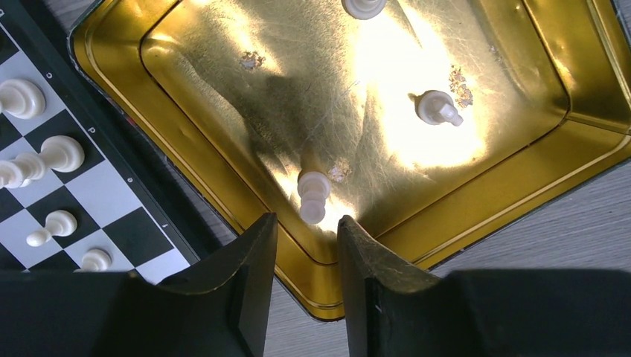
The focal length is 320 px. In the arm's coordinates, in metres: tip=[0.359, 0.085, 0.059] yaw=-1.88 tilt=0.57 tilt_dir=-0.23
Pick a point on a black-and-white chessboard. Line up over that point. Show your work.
Black-and-white chessboard: at (126, 227)
Spot straight below the gripper: (306, 213)
Gap right in the image ≈ -0.109 m
Gap up in the image ≈ -0.020 m
Image right, in the arm's axes = (cos(yaw), sin(yaw)) = (cos(-1.88), sin(-1.88)) = (-0.304, -0.953)
Image up, in the arm's axes = (-sin(yaw), cos(yaw)) = (0.953, -0.304)
Move = gap right × image right + gap up × image up = -0.109 × (-0.304, -0.953) + (-0.020) × (0.953, -0.304) = (0.014, 0.110) m
New position = tip + move = (0.359, 0.085) + (0.014, 0.110) = (0.373, 0.195) m
Distance to move = √(0.014² + 0.110²) = 0.111 m
Lined up before moving (within 0.02 m)? 0.111 ≥ 0.02, so no
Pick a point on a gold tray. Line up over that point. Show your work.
Gold tray: at (270, 88)
Spot straight below the gripper: (306, 213)
Gap right in the image ≈ -0.022 m
Gap up in the image ≈ 0.058 m
Image right, in the arm's axes = (cos(yaw), sin(yaw)) = (cos(-1.88), sin(-1.88)) = (-0.304, -0.953)
Image up, in the arm's axes = (-sin(yaw), cos(yaw)) = (0.953, -0.304)
Move = gap right × image right + gap up × image up = -0.022 × (-0.304, -0.953) + 0.058 × (0.953, -0.304) = (0.062, 0.003) m
New position = tip + move = (0.359, 0.085) + (0.062, 0.003) = (0.421, 0.088) m
Distance to move = √(0.062² + 0.003²) = 0.062 m
Lined up before moving (within 0.02 m)? 0.062 ≥ 0.02, so no
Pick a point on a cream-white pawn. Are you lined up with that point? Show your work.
Cream-white pawn: at (59, 226)
Spot straight below the gripper: (306, 213)
Gap right in the image ≈ -0.143 m
Gap up in the image ≈ -0.016 m
Image right, in the arm's axes = (cos(yaw), sin(yaw)) = (cos(-1.88), sin(-1.88)) = (-0.304, -0.953)
Image up, in the arm's axes = (-sin(yaw), cos(yaw)) = (0.953, -0.304)
Move = gap right × image right + gap up × image up = -0.143 × (-0.304, -0.953) + (-0.016) × (0.953, -0.304) = (0.028, 0.141) m
New position = tip + move = (0.359, 0.085) + (0.028, 0.141) = (0.387, 0.226) m
Distance to move = √(0.028² + 0.141²) = 0.144 m
Lined up (within 0.02 m)? 0.144 ≥ 0.02, so no
